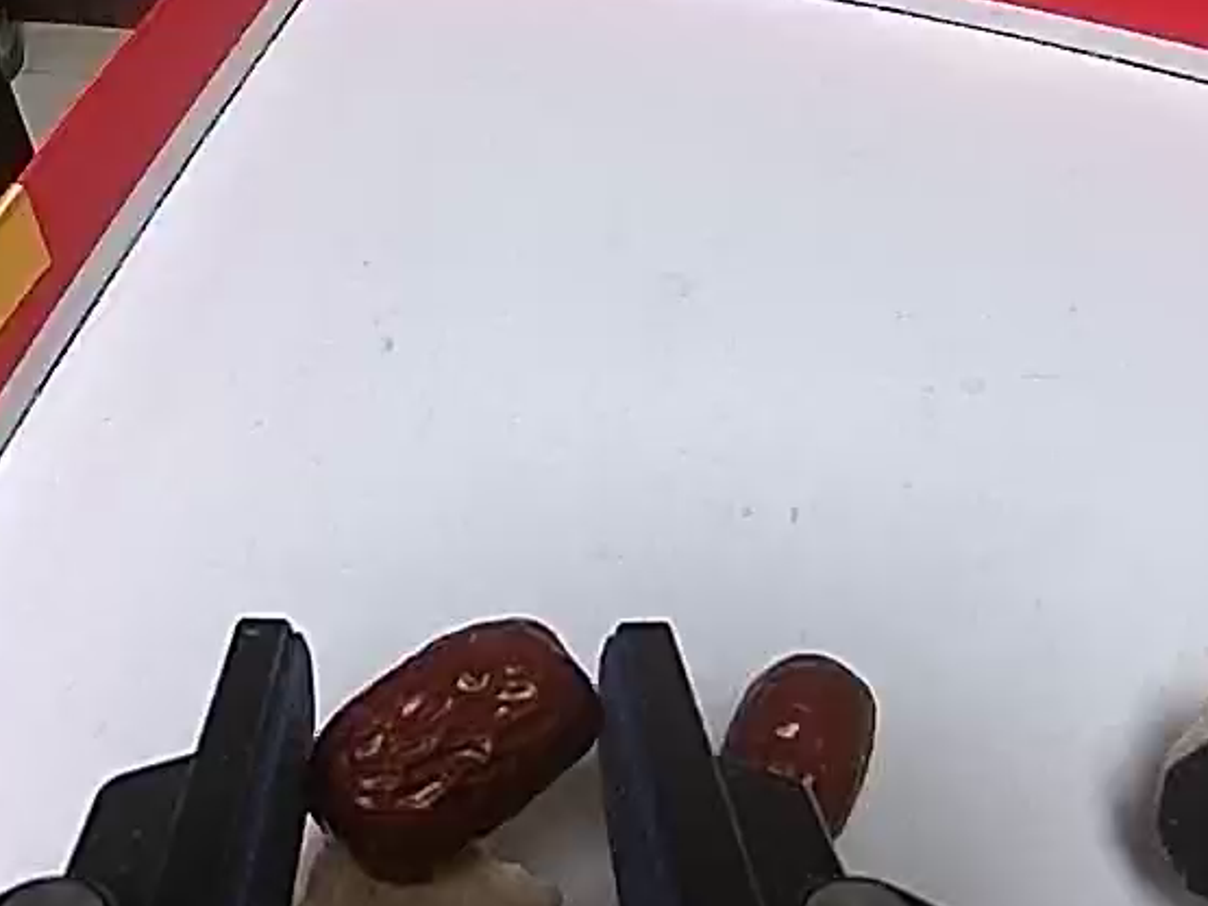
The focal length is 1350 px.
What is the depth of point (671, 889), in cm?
8.3
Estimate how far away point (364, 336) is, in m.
0.20
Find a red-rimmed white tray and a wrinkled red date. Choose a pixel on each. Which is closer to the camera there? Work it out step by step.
Red-rimmed white tray: pixel (982, 299), depth ~ 19.6 cm
Wrinkled red date: pixel (462, 730), depth ~ 11.0 cm
Compare the depths: 11.0 < 19.6
Answer: wrinkled red date
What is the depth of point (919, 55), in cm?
23.7
